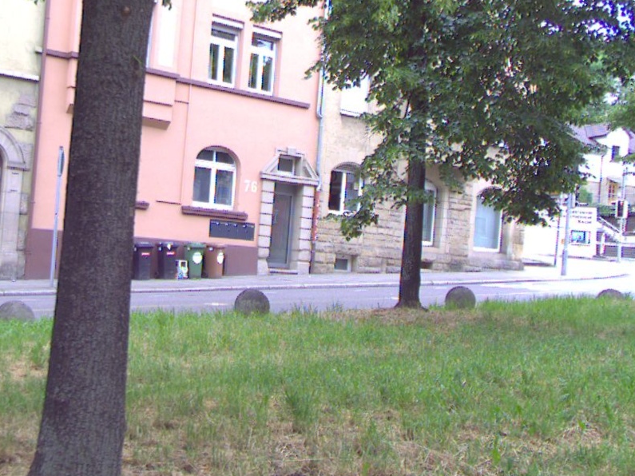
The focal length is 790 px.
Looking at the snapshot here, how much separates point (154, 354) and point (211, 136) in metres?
15.2

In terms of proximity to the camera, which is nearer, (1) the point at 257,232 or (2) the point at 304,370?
(2) the point at 304,370

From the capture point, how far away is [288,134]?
23.2 meters

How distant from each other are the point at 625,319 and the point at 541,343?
370cm

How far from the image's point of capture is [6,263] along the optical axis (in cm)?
1755

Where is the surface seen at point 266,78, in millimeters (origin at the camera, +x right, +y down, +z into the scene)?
(-1523, -4411, 22807)

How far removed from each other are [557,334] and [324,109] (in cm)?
1616

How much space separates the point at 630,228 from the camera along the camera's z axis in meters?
60.6

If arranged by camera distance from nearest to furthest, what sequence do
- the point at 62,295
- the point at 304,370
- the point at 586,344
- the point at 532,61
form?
1. the point at 62,295
2. the point at 304,370
3. the point at 586,344
4. the point at 532,61

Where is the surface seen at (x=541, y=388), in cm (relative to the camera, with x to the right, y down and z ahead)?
(166, 111, 648)

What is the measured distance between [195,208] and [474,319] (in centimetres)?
1250

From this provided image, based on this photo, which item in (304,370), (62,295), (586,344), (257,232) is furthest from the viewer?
(257,232)

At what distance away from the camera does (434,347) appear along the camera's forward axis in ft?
25.7

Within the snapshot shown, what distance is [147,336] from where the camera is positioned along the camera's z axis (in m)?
7.38

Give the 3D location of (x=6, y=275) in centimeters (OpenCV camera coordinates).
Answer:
(-693, 83, 1670)

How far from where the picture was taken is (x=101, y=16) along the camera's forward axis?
3.16m

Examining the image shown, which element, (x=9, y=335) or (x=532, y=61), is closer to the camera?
(x=9, y=335)

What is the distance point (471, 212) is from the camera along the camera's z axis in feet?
98.2

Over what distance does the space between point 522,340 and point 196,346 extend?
3272mm

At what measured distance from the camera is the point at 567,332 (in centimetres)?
913

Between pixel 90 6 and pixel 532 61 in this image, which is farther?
pixel 532 61

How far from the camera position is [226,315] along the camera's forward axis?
941 cm

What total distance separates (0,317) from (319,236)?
53.6 ft
